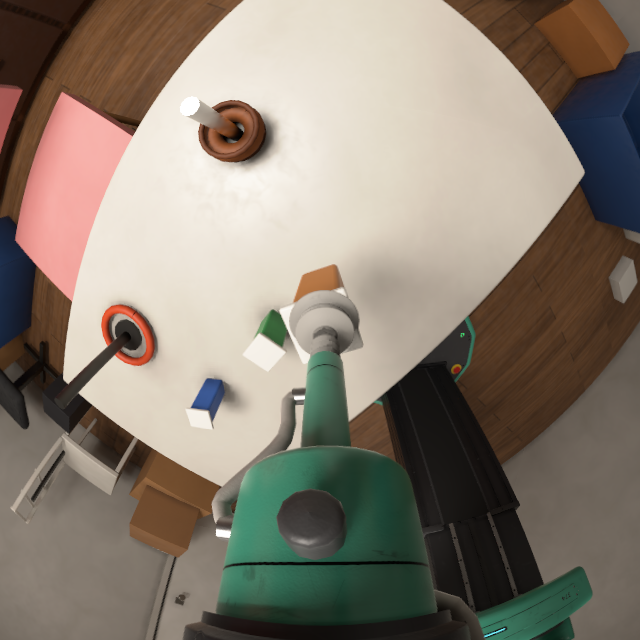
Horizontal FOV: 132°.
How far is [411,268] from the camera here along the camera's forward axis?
1.340ft

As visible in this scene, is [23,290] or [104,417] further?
[104,417]

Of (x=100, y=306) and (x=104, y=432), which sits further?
(x=104, y=432)

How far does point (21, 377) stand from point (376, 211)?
242.4cm

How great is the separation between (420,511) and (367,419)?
3.287 feet

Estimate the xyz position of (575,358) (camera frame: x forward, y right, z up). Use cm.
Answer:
(135.5, 179.8, -27.1)

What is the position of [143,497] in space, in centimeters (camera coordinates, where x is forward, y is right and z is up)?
(109.7, -97.7, -98.3)

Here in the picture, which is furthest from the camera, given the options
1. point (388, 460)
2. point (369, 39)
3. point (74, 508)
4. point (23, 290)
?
point (74, 508)

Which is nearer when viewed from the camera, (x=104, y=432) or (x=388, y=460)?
(x=388, y=460)

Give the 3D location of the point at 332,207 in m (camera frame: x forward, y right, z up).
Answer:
(0.372, 0.018, 0.159)

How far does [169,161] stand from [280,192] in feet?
0.617

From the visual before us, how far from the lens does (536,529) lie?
1178 mm

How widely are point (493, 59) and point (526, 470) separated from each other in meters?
2.563

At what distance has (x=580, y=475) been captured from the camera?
115.6cm

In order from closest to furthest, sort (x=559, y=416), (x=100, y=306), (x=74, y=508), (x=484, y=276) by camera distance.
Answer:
1. (x=484, y=276)
2. (x=100, y=306)
3. (x=74, y=508)
4. (x=559, y=416)

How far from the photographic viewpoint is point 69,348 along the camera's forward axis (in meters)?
0.489

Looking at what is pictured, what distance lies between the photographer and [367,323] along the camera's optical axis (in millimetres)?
450

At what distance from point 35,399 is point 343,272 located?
2.911 m

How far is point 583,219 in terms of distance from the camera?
964mm

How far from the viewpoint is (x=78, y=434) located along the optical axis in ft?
5.410

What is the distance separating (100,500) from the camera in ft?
4.608

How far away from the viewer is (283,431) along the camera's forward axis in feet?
0.314

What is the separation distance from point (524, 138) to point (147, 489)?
2.008 meters
